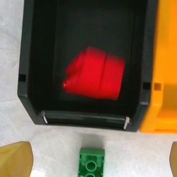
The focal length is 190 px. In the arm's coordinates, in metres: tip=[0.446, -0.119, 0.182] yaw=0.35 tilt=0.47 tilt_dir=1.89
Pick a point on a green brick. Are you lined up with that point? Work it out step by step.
Green brick: pixel (91, 172)
Spot straight below the gripper: (99, 113)
Offset right in the picture ≈ -0.009 m
Offset up in the picture ≈ -0.078 m
Picture right, in the arm's axes = (cos(yaw), sin(yaw)) = (cos(0.35), sin(0.35)) = (0.939, 0.343)
Picture up, in the arm's axes = (-sin(yaw), cos(yaw)) = (-0.343, 0.939)
Move = offset right × picture right + offset up × picture up = -0.009 × (0.939, 0.343) + (-0.078) × (-0.343, 0.939) = (0.018, -0.076) m
Target = tip + move = (0.446, -0.119) + (0.018, -0.076) = (0.464, -0.195) m
Length of the move = √(0.018² + (-0.076)²) = 0.078 m
Lined up (within 0.02 m)? 0.078 ≥ 0.02, so no
